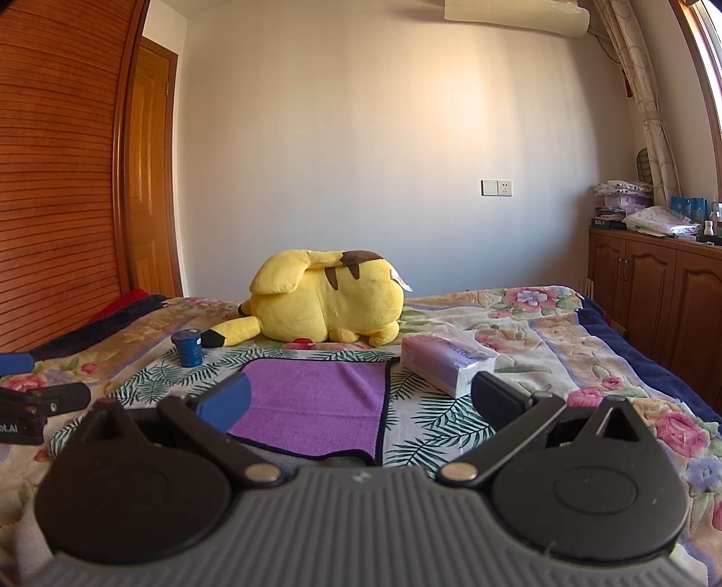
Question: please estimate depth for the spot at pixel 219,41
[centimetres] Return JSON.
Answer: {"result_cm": 156.0}

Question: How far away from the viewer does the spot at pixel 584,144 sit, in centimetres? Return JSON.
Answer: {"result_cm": 144.2}

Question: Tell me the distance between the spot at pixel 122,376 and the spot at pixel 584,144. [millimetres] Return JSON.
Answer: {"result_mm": 2226}

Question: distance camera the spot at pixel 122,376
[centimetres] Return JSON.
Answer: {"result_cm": 56.2}

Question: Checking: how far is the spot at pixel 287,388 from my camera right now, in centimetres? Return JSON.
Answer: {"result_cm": 52.6}

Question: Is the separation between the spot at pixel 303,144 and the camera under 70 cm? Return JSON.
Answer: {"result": false}

